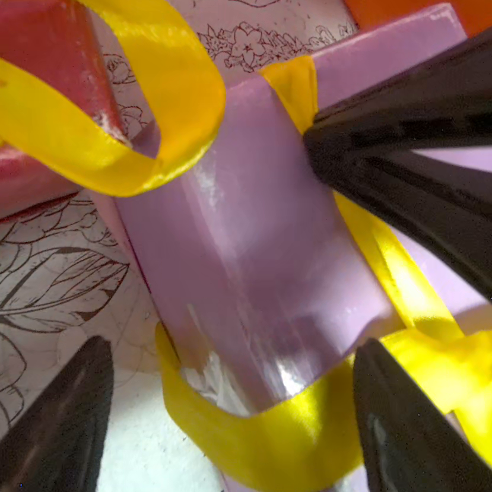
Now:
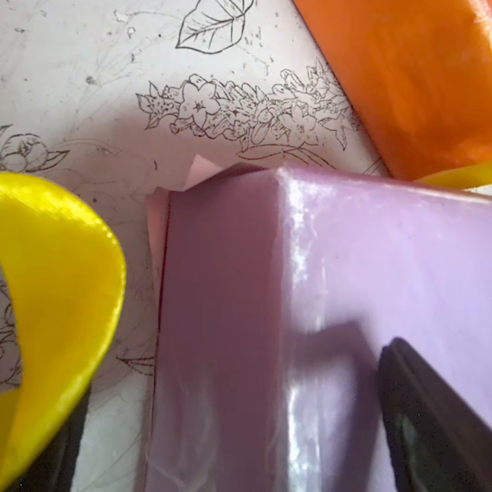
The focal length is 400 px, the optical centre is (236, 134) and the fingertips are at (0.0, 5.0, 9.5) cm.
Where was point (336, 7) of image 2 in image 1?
out of view
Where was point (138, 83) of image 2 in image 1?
[199, 24]
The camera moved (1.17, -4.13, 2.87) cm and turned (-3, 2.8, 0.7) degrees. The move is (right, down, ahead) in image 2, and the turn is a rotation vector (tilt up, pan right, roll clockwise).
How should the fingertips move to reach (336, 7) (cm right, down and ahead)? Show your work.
Match in image 1: out of view, so can't triangulate
Depth by eye ≈ 19.2 cm
Right of the camera ≈ 4.8 cm
Down from the camera ≈ -5.7 cm
Offset = (right, down, depth) − fingertips = (4.8, -5.7, 19.2) − (0.0, 5.0, 9.5) = (4.8, -10.7, 9.7) cm
Is that point where the fingertips would close? no
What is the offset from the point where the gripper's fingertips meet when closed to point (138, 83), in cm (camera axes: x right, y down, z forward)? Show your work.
Match in image 1: (199, 24)
Lens distortion: small
With the camera's turn undone = (199, 24) rotated by (3, -2.8, -0.7) degrees = (177, 1)
Shift in y = 1 − 83 = -82 px
Pixels from centre = 1 − 134 = -133 px
Depth = (focal length × move down − pixels from centre × move ahead) ÷ shift = (400 × (-4.13) − (-133) × 2.87) ÷ (-82) = (-1652 − (-381.71)) ÷ (-82) = -1270.29 ÷ (-82) = 15.5 cm
Right of the camera = (x − centre x) × depth ÷ focal length = (138 − 236) × 15.5 ÷ 400 = -3.8 cm
Down from the camera = (y − centre y) × depth ÷ focal length = (83 − 134) × 15.5 ÷ 400 = -2.0 cm
Offset = (right, down, depth) − fingertips = (-3.8, -2.0, 15.5) − (0.0, 5.0, 9.5) = (-3.8, -7.0, 6.0) cm
Is that point where the fingertips would close? no
